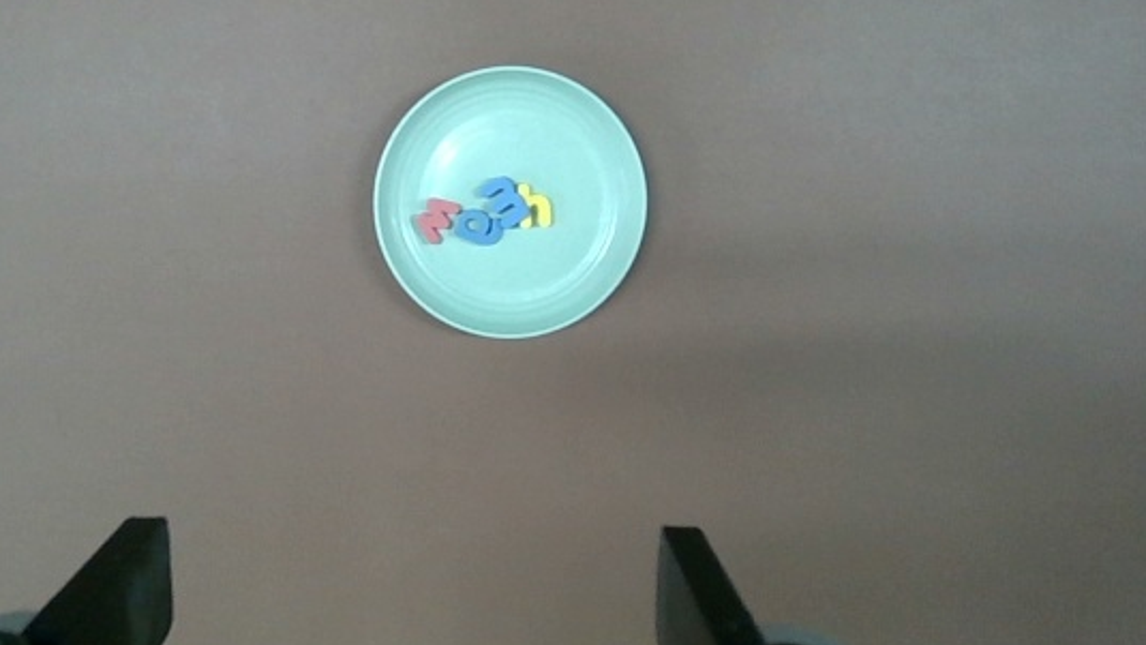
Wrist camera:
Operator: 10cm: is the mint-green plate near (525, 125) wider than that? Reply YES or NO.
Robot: YES
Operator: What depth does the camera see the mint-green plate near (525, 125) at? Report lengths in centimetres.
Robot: Approximately 62.2cm.
